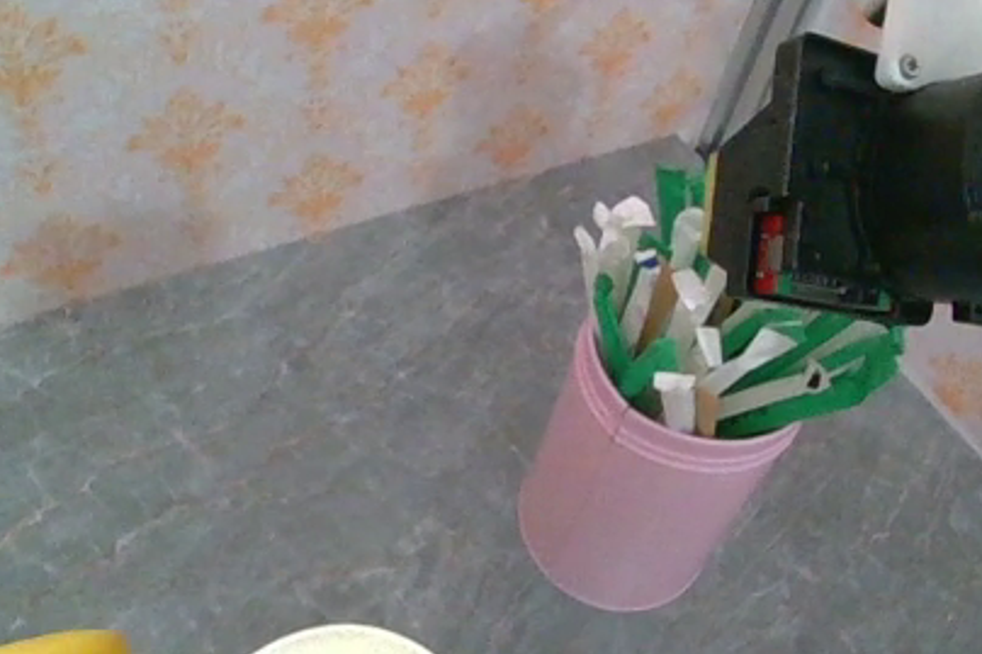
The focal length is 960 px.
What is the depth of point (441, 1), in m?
0.53
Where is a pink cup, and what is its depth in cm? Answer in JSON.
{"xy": [628, 502], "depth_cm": 41.4}
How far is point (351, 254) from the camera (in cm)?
60.0
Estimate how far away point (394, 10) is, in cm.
51.8
